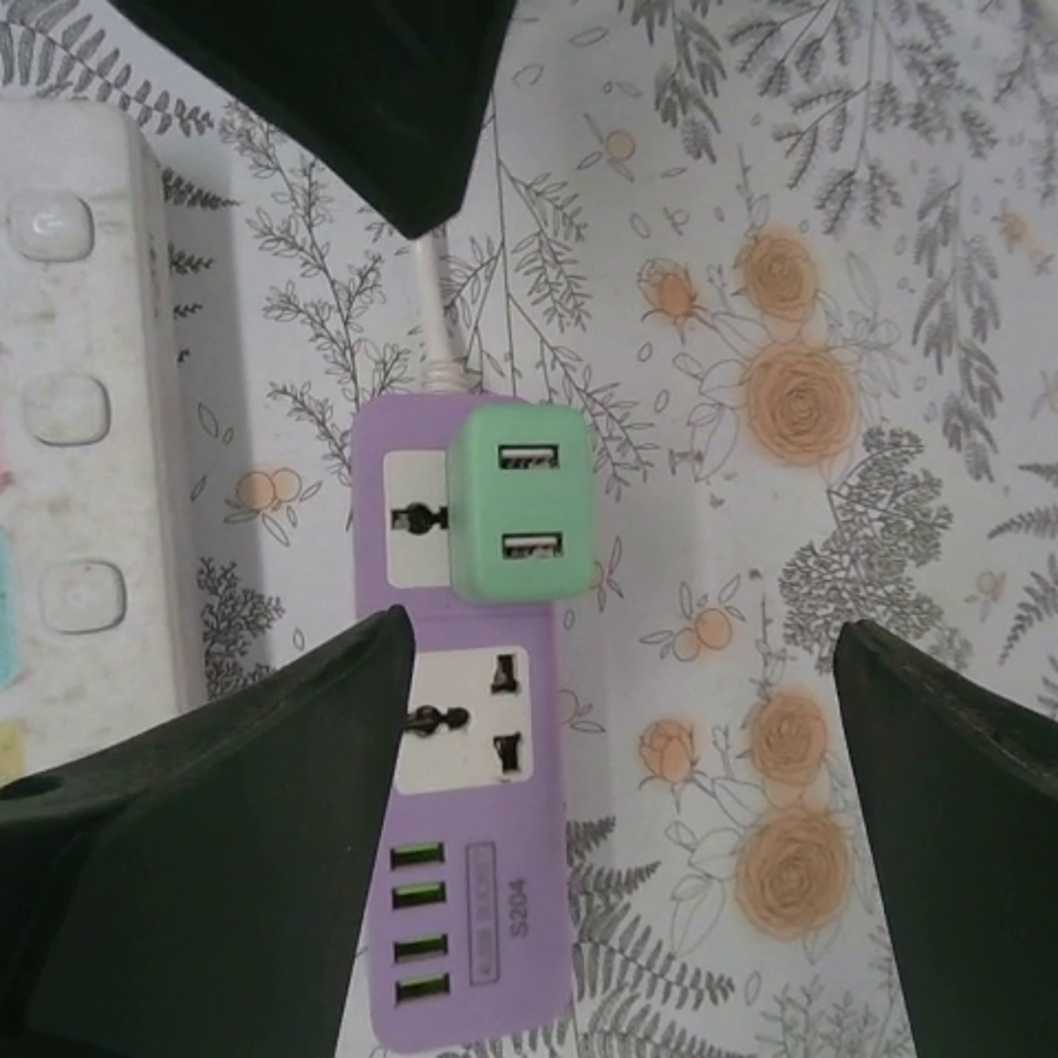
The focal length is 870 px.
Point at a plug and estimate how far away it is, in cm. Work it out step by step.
Location: (519, 457)
Endpoints: (520, 404), (520, 602)
Span in pixels = 602 − 404 = 198 px
True span ≈ 4.0 cm
Distance from the camera = focal length × true span ÷ span in pixels = 870 × 4.0 ÷ 198 = 17.6 cm
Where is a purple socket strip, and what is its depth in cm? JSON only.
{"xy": [503, 871], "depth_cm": 21.3}
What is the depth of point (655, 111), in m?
0.273
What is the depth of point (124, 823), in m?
0.067
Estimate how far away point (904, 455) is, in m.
0.291
